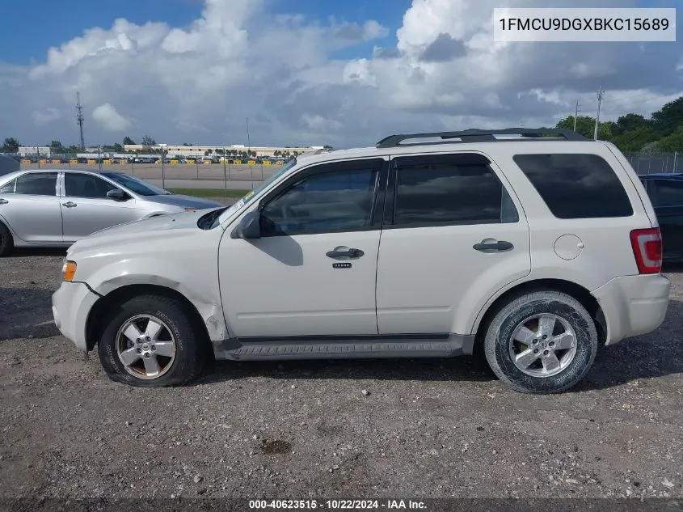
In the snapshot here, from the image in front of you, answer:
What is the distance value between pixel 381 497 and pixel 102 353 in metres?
2.54

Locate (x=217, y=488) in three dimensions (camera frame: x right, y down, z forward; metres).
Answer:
(-0.69, 1.29, 3.34)

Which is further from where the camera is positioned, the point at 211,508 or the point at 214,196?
the point at 214,196

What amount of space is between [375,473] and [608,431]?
1.62 metres

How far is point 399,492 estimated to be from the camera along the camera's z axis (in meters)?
3.28

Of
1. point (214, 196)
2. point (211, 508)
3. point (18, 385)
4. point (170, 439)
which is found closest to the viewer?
point (211, 508)

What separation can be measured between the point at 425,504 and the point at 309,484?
0.65 m

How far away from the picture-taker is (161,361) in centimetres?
466

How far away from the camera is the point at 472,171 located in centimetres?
452

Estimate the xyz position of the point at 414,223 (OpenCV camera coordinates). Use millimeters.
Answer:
(534, -237, 4438)

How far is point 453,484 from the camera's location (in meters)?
3.36

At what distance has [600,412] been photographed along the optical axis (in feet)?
13.9

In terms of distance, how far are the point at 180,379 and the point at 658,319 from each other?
3.62m

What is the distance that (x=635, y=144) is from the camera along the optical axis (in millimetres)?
66500

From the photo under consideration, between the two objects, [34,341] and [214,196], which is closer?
[34,341]

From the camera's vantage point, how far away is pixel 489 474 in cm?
345

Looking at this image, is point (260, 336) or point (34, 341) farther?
point (34, 341)

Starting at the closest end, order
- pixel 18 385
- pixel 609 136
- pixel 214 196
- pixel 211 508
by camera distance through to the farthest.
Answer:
1. pixel 211 508
2. pixel 18 385
3. pixel 214 196
4. pixel 609 136

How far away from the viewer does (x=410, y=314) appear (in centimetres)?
445

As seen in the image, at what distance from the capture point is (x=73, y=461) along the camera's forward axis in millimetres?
3635

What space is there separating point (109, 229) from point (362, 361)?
2.50 meters

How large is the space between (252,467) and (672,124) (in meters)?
86.5

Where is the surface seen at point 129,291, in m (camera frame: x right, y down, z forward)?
(-1.62, 0.27, 4.62)
